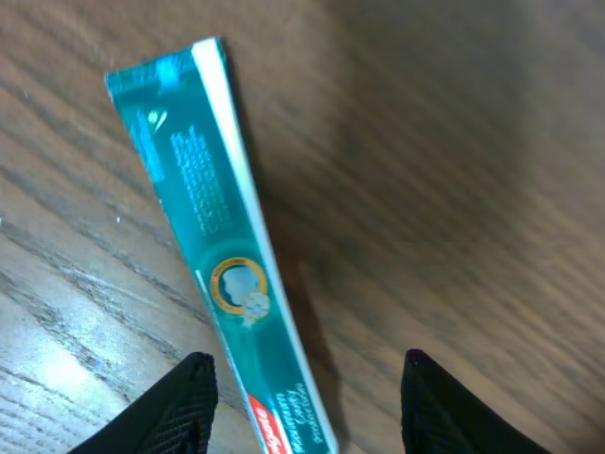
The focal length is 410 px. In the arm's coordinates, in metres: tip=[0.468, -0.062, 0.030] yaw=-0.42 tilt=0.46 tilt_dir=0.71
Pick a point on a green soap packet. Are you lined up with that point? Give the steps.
Green soap packet: pixel (170, 93)
Going straight down, the gripper lands at: (282, 348)
Error right in the image: about -0.030 m
Error up in the image: about 0.069 m
Image right, in the arm's axes = (cos(yaw), sin(yaw)) = (cos(-0.42), sin(-0.42)) = (0.913, -0.408)
Image up, in the arm's axes = (-sin(yaw), cos(yaw)) = (0.408, 0.913)
Move = error right * image right + error up * image up = -0.030 * (0.913, -0.408) + 0.069 * (0.408, 0.913) = (0.001, 0.075) m
New position = tip + move = (0.468, -0.062) + (0.001, 0.075) = (0.469, 0.013) m
Distance to move = sqrt(0.001^2 + 0.075^2) = 0.075 m
Lined up (within 0.02 m)? 0.075 >= 0.02, so no
